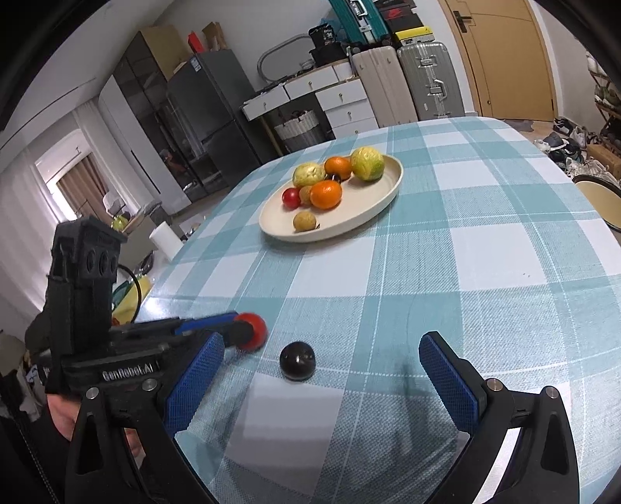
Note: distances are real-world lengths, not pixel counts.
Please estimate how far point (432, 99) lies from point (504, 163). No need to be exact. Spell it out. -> One hundred forty-nine centimetres.
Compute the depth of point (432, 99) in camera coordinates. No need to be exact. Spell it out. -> One hundred twenty-one centimetres.
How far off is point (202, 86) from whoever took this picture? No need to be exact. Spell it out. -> One hundred forty-six centimetres.
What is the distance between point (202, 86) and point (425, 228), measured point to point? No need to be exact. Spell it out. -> Two hundred thirty-three centimetres.
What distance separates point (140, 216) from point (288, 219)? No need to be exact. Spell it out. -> One hundred twenty-four centimetres.
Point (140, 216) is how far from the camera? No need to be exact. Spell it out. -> One hundred five centimetres.
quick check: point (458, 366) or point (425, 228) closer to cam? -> Point (458, 366).
